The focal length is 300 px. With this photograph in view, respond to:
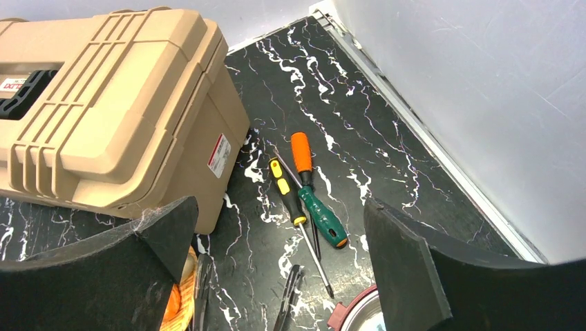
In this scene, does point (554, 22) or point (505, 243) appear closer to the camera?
point (554, 22)

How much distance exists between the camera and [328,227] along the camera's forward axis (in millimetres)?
369

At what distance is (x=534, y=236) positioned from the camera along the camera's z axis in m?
0.34

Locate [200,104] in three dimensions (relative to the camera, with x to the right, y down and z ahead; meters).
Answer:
(-0.103, -0.071, 0.331)

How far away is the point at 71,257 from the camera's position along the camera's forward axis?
0.07 m

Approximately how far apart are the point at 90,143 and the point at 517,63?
381 mm

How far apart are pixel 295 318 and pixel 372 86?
0.37 meters

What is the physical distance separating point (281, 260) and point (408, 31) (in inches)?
13.73

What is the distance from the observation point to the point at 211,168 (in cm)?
39.3

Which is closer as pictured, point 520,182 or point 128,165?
point 128,165

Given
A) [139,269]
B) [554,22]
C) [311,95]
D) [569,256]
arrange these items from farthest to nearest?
[311,95] → [569,256] → [554,22] → [139,269]

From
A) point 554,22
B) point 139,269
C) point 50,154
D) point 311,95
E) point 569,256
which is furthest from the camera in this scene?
point 311,95

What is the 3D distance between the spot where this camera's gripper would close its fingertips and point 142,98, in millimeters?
195

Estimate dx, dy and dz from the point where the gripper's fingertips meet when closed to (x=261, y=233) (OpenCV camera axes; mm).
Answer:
(-36, 71, 262)

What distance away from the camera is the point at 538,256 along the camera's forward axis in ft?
1.08

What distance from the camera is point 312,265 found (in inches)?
14.78

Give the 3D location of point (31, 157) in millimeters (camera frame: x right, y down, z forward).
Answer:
(-231, -10, 261)

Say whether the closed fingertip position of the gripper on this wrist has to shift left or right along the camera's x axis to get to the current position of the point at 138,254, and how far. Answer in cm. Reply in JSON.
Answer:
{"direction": "left", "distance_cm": 4.1}

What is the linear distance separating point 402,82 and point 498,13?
0.687 ft

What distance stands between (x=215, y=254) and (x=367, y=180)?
0.23 metres

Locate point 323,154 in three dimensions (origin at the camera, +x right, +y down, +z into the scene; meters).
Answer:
(0.045, -0.021, 0.450)

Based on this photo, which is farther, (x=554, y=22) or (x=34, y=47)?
(x=34, y=47)

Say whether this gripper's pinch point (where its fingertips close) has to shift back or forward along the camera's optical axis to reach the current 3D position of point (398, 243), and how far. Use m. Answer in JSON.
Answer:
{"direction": "back", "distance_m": 0.048}

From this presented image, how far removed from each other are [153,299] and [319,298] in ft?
0.94

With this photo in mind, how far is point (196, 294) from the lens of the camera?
362mm

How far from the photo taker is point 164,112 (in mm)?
287

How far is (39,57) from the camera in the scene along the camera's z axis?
1.105 ft
